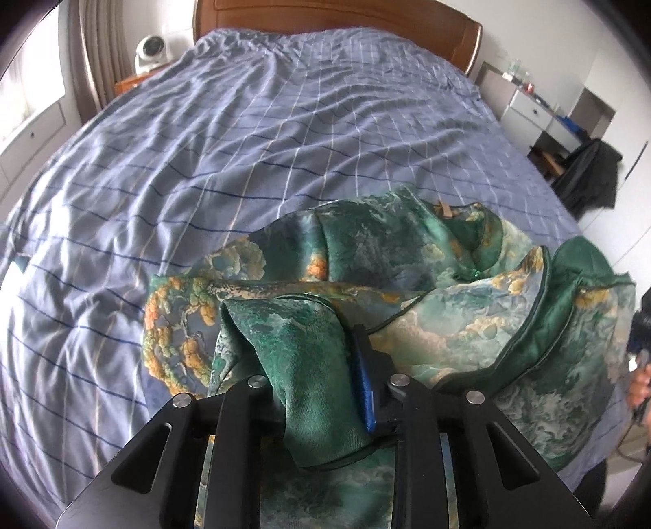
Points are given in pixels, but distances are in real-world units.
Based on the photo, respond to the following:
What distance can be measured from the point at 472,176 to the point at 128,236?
1.901 ft

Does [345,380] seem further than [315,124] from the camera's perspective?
No

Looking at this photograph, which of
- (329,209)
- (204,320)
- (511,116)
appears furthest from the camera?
(511,116)

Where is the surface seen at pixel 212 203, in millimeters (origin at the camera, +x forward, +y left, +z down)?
(247, 121, -72)

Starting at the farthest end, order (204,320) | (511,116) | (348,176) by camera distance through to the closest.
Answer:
(511,116)
(348,176)
(204,320)

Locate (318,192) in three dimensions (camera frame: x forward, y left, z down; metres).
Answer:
(0.285, 0.007, -0.091)

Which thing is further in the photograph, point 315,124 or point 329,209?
point 315,124

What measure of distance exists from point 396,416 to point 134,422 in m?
0.197

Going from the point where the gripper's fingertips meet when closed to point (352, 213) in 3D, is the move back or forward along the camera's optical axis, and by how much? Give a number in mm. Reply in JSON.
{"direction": "forward", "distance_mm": 85}

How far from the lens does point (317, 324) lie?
0.103 m

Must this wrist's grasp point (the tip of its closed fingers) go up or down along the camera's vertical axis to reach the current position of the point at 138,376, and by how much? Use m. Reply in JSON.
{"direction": "down", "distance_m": 0.051}

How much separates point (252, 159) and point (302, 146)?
8.5cm

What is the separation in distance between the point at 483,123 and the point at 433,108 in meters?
0.300

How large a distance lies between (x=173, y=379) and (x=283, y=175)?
0.251 metres

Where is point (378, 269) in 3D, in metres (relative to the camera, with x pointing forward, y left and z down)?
(0.204, -0.045, 0.000)

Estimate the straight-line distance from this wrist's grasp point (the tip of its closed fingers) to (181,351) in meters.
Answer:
0.090

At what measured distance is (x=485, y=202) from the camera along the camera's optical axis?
377mm

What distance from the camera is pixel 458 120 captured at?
0.635 metres

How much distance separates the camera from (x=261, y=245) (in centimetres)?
19.2

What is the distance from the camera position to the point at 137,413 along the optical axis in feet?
0.439

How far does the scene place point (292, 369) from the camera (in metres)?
0.082

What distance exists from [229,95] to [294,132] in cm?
25.6

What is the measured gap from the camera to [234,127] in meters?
0.360

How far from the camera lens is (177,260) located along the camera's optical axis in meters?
0.208

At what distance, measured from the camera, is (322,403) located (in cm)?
7.6

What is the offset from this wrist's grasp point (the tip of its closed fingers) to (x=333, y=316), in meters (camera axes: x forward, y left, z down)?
(-0.019, -0.004, -0.014)
